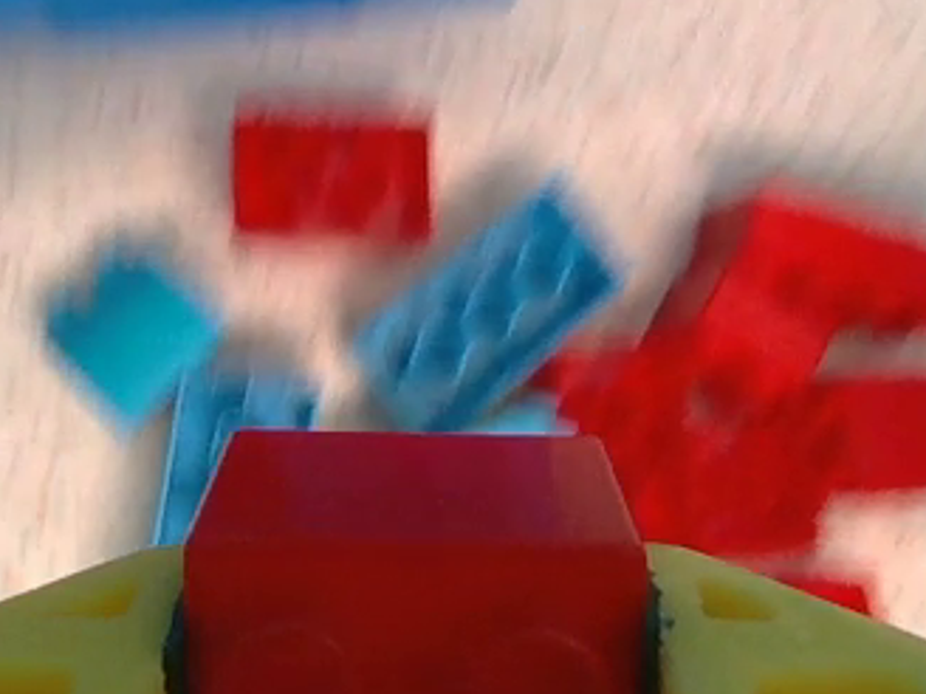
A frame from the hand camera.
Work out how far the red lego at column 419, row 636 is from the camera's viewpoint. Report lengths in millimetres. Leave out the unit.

73

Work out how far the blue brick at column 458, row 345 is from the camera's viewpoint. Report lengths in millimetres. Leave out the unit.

258

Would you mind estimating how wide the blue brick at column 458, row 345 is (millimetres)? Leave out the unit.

32

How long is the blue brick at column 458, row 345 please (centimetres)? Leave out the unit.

6.4

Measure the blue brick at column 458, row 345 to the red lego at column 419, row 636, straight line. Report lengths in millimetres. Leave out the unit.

185

